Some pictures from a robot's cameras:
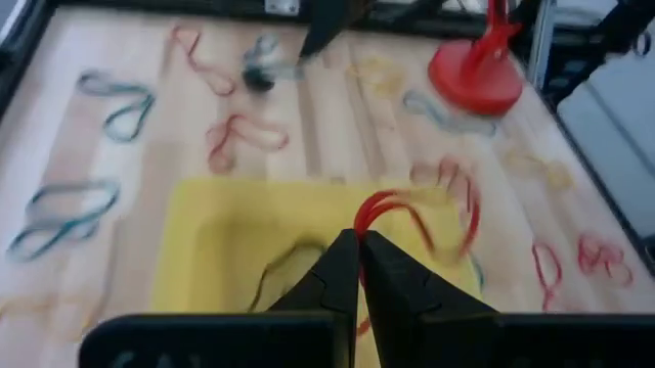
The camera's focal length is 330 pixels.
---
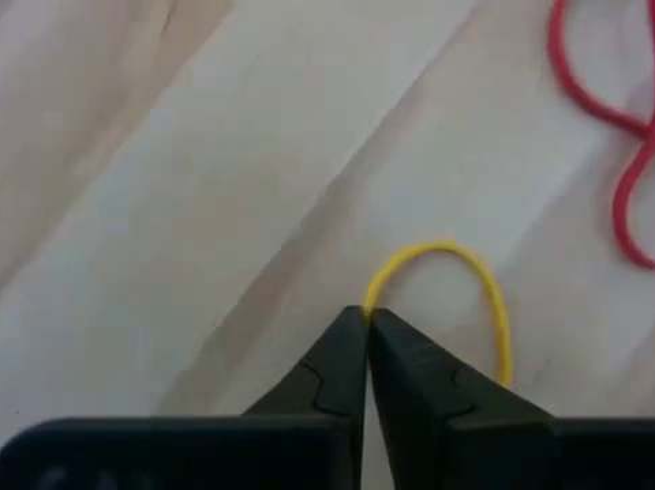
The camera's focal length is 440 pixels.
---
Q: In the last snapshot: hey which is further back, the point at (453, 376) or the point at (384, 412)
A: point at (384, 412)
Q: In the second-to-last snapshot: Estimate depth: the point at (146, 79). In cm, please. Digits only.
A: 40.6
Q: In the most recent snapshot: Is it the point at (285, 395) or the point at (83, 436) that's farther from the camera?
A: point at (285, 395)
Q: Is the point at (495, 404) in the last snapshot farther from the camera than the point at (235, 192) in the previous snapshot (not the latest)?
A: no
